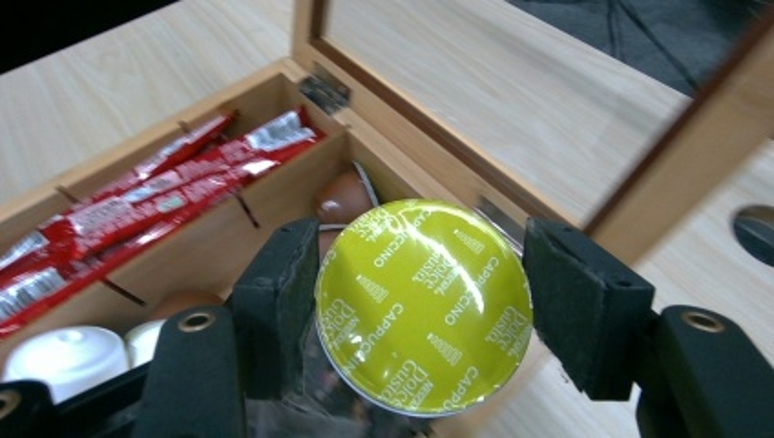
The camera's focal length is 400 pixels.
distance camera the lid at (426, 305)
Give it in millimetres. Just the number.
79

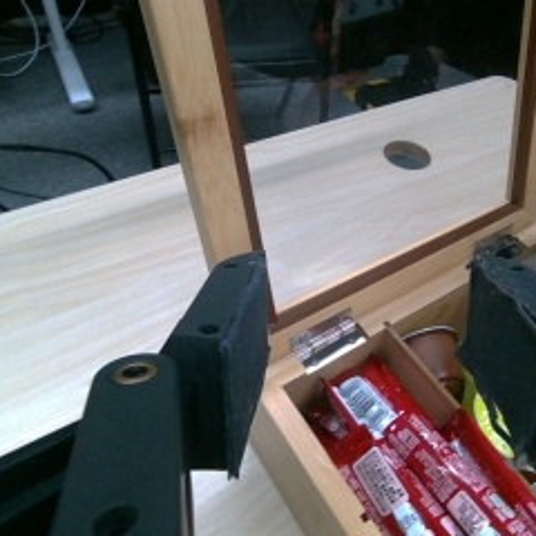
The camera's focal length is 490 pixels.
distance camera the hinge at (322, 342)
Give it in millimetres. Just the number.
249

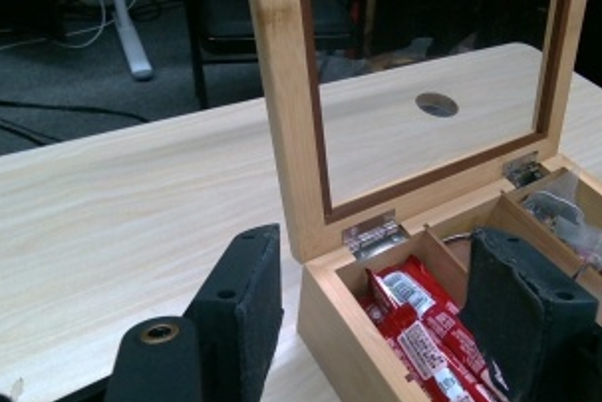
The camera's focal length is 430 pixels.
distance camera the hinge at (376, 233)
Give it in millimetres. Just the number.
252

